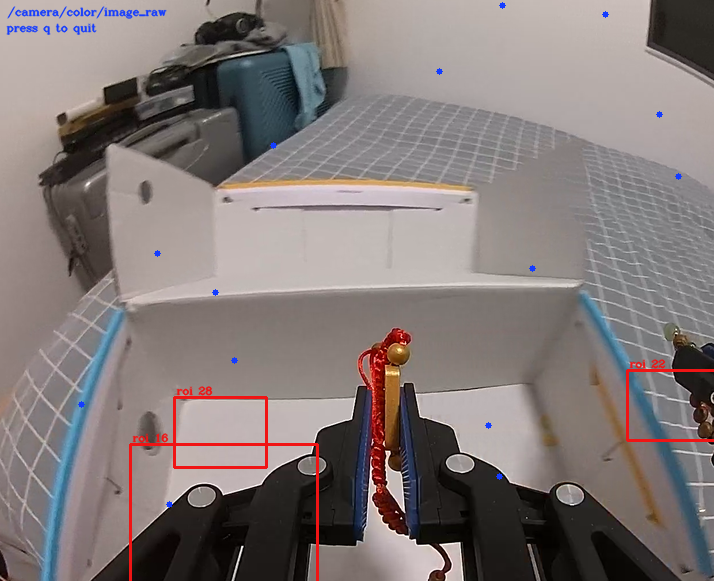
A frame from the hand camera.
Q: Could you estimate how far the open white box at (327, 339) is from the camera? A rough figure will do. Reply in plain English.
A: The camera is 241 mm from the open white box at (327, 339).
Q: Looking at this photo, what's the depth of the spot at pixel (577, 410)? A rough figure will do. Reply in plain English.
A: Around 219 mm.
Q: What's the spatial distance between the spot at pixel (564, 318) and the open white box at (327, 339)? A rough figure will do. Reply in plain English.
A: About 180 mm, straight-line.
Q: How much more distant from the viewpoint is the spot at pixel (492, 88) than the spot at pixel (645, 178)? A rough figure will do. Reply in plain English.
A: Estimated 206 mm.
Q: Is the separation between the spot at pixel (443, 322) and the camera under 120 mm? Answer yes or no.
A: No.
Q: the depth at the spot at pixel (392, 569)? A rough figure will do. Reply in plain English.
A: 182 mm.
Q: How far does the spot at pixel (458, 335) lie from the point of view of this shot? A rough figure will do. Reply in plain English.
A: Approximately 246 mm.
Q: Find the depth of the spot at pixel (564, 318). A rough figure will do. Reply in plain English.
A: Roughly 239 mm.
